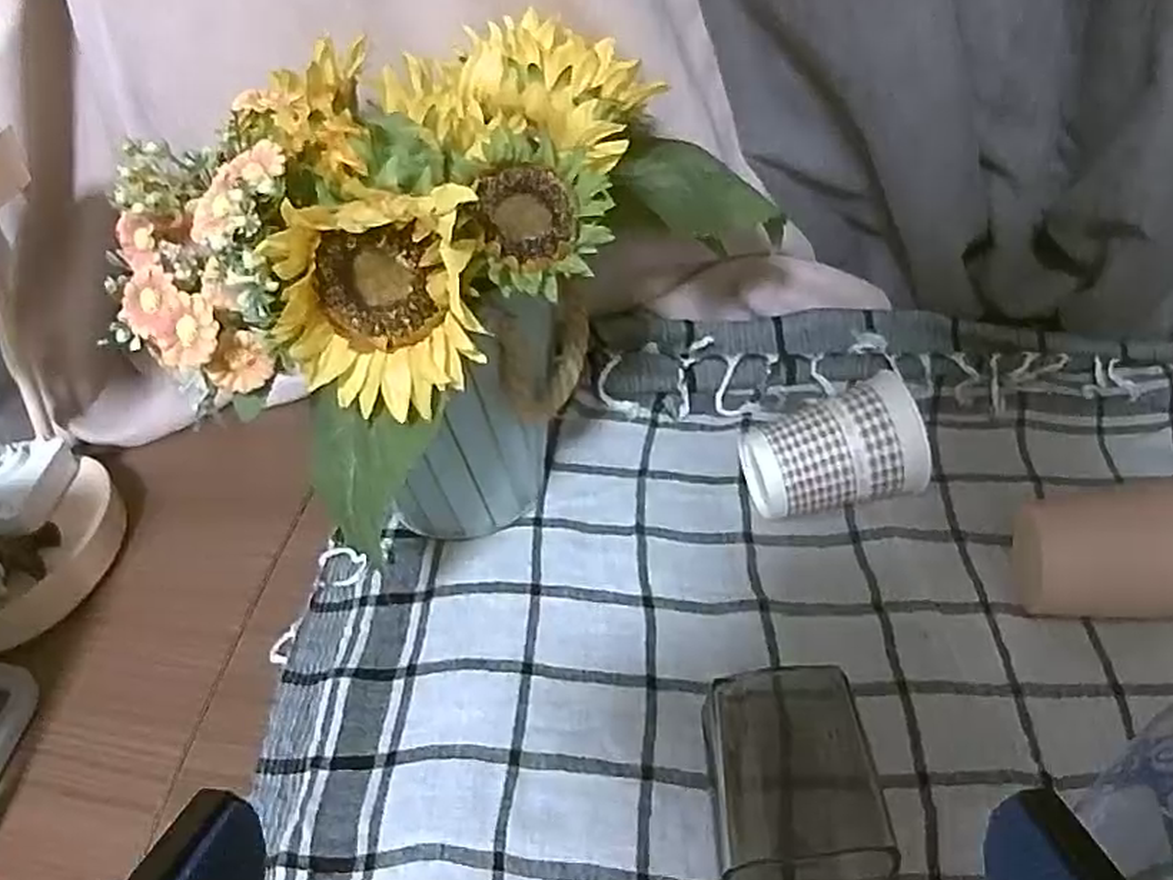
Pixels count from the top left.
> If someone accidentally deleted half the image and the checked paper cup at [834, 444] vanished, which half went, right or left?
Right
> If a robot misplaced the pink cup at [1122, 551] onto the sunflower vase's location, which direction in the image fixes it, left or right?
Right
